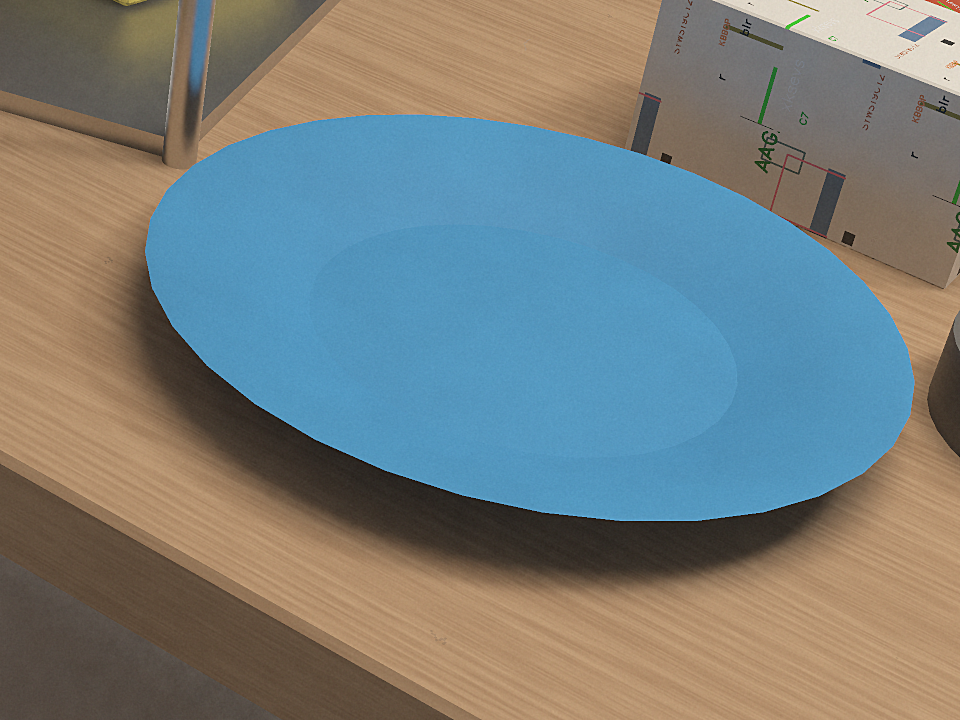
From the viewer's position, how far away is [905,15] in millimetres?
627

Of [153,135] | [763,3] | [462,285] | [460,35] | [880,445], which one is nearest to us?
[880,445]

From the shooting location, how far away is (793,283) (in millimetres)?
551

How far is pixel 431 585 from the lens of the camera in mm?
418

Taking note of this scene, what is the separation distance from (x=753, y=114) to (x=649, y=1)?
18.7cm

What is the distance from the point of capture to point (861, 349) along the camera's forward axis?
20.46 inches

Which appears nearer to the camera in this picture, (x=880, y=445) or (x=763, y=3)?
(x=880, y=445)

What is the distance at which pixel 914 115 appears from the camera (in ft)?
1.910

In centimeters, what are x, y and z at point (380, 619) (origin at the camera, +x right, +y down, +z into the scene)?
(-2.2, 5.7, 40.5)

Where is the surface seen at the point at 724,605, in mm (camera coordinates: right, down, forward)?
(58, 58, 433)

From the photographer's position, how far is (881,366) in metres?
0.510

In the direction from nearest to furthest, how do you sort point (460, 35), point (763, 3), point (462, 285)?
point (462, 285) → point (763, 3) → point (460, 35)

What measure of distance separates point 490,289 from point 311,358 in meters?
0.076

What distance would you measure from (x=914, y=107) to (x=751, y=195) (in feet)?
0.218

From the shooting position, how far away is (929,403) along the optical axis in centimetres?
53.1

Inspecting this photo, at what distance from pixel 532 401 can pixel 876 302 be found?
119 mm

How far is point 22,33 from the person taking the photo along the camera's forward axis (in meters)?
0.618

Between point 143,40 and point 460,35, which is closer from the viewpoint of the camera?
point 143,40

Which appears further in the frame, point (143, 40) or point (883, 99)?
point (143, 40)

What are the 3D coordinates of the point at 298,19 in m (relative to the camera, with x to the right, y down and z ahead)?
(-0.067, -0.125, 0.674)

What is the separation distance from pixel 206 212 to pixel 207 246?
1.7 centimetres

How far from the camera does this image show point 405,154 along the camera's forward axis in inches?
22.70

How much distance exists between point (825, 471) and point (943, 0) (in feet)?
1.421
